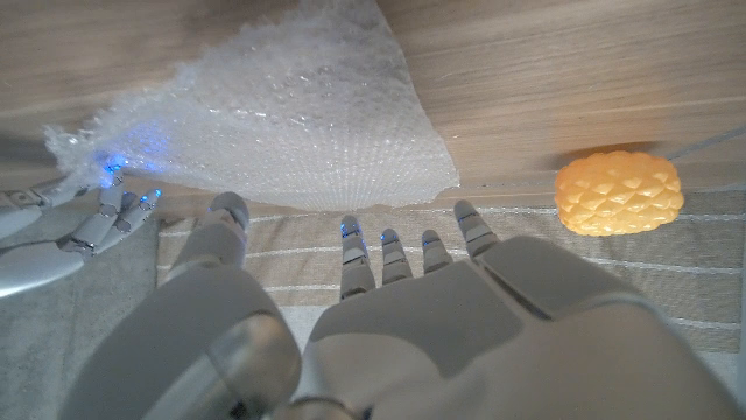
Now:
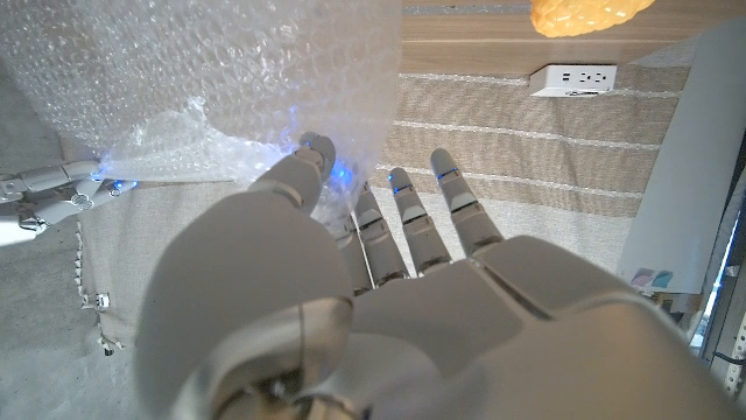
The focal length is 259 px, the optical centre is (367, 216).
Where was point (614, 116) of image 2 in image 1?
[671, 239]
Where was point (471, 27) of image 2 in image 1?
[503, 190]
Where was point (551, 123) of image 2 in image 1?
[601, 248]
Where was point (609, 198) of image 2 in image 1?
[695, 329]
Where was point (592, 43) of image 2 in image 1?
hidden
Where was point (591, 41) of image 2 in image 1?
hidden
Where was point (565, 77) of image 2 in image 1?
hidden
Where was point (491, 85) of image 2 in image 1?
[528, 215]
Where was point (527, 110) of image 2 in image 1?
[571, 236]
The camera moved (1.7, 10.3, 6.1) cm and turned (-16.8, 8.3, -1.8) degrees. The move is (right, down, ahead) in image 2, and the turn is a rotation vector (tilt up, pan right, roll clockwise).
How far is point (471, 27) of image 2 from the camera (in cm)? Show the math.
Match in image 1: (503, 190)
Lens distortion: small, but non-square pixels can throw off triangulation
Depth by eye: about 42.3 cm
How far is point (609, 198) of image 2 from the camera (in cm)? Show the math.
Match in image 1: (695, 329)
Lens distortion: small, but non-square pixels can throw off triangulation
Depth by eye: about 65.9 cm
